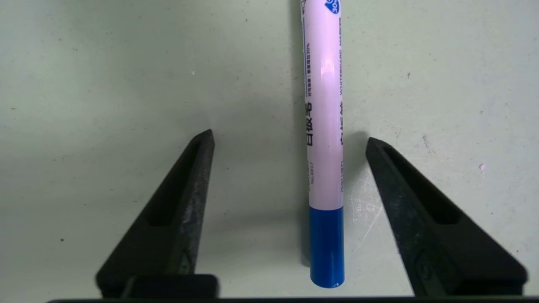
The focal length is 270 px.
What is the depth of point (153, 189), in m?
0.12
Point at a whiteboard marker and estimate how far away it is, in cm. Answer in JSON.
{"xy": [326, 19], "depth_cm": 9.6}
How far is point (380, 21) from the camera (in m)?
0.11
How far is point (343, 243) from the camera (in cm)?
13.1
